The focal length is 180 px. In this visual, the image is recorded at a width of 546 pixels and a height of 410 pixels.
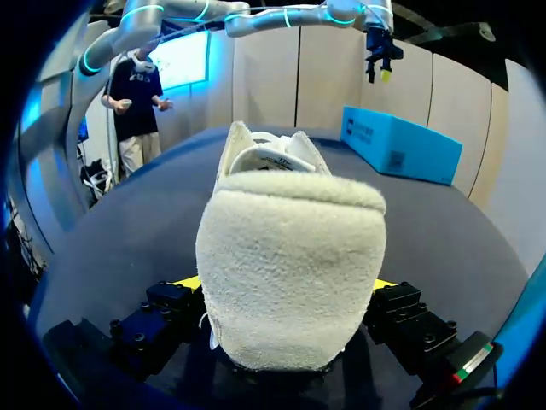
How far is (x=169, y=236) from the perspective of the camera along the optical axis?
0.601 feet

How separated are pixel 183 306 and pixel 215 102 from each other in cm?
208.8

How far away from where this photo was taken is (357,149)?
50.0 cm

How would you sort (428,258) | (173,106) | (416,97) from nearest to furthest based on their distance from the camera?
1. (428,258)
2. (416,97)
3. (173,106)

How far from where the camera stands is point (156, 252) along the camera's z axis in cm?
15.9

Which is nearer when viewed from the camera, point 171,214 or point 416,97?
point 171,214

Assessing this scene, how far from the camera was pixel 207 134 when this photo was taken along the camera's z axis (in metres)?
0.696

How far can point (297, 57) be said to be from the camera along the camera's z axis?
45.02 inches

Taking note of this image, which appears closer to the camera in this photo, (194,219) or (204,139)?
(194,219)

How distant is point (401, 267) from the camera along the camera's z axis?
158 mm

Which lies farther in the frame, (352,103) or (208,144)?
(352,103)

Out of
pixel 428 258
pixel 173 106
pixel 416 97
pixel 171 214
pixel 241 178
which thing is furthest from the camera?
pixel 173 106

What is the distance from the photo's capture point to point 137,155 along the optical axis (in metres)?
0.881

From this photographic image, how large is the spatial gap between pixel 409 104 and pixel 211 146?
193.8 centimetres

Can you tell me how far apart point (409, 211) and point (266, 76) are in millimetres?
1724

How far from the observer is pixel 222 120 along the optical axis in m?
1.740

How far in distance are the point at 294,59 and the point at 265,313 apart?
175.3 cm

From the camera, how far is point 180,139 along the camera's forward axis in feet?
5.724

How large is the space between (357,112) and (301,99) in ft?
3.730

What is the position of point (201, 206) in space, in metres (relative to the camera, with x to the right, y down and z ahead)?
(-0.118, -0.006, 0.238)

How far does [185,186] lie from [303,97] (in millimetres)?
1498

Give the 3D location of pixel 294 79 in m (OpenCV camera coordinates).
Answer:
(0.087, -1.141, 1.275)

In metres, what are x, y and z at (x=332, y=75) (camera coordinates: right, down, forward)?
(0.444, -1.258, 1.294)
